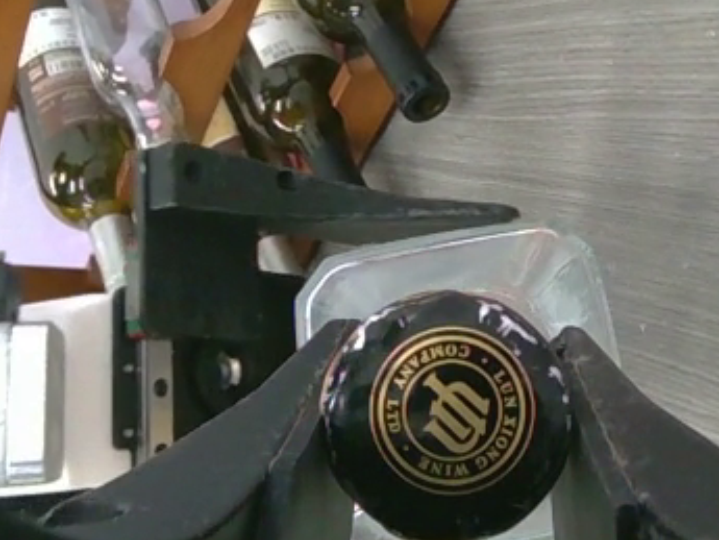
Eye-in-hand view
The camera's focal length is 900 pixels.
How much further from the camera does the point at (632, 103) appear to be than the point at (392, 328)? Use centimeters.
29.1

Which is farther away in this picture, the point at (601, 418) or the point at (101, 149)?
point at (101, 149)

Distance of the point at (7, 13) from the lens? Use centimeters.
46.3

